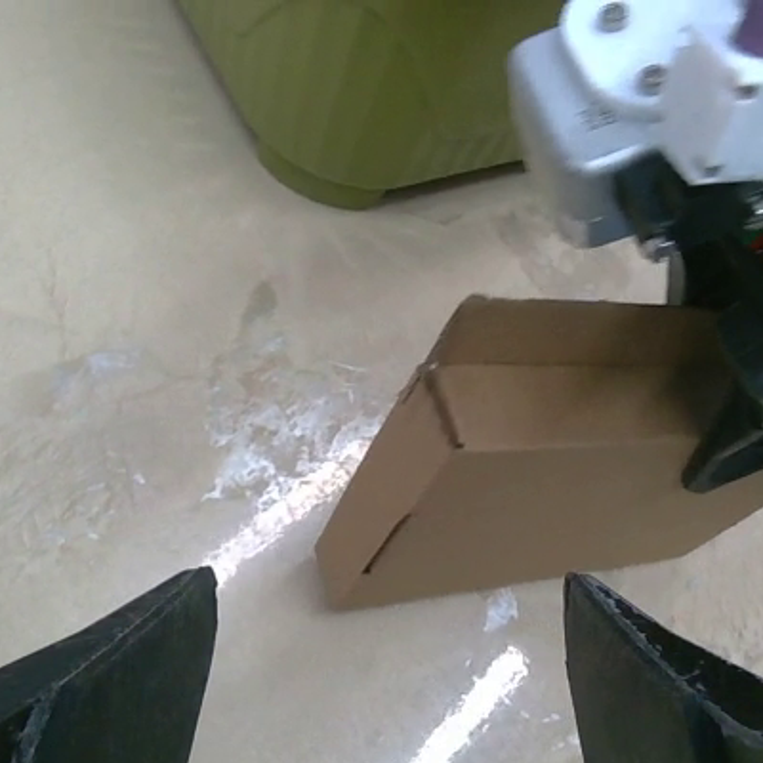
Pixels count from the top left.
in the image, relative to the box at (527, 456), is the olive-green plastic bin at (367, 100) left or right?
left
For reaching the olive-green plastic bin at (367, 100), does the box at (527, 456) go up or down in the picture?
up
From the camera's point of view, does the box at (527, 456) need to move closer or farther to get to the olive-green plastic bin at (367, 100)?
farther
